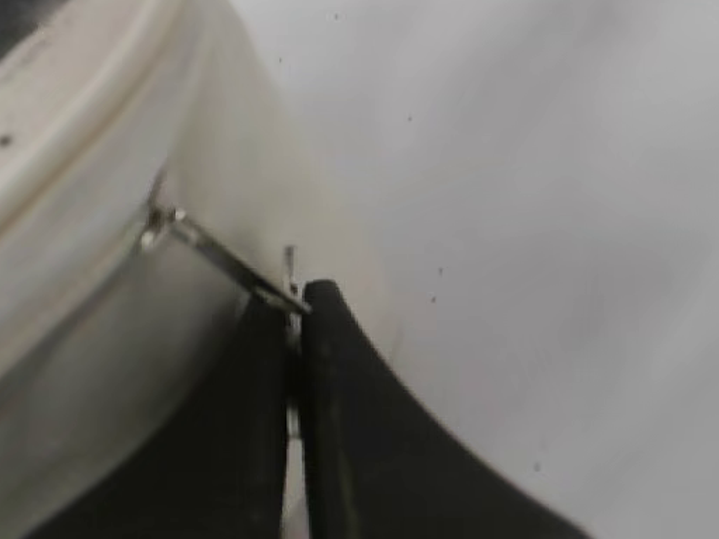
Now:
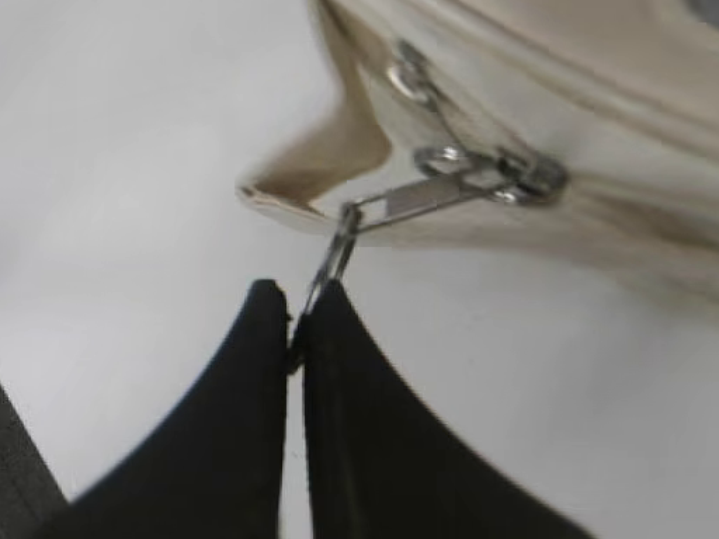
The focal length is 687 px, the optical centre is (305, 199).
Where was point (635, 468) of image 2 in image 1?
out of view
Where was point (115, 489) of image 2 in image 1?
on the gripper
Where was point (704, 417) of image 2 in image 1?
out of view
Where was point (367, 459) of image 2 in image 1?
on the gripper
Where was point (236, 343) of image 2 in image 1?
on the gripper
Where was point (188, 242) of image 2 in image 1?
out of view
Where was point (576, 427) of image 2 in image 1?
out of view
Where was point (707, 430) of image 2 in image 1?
out of view
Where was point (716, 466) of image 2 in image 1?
out of view
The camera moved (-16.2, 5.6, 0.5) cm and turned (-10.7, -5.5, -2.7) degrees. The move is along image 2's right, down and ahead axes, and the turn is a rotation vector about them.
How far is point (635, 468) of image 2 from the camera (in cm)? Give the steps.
In image 1: out of view, so can't triangulate
Estimated depth ≈ 15.1 cm
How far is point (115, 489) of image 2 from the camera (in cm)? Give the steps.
In image 1: it moves with the camera, so can't triangulate
Estimated depth ≈ 6.6 cm
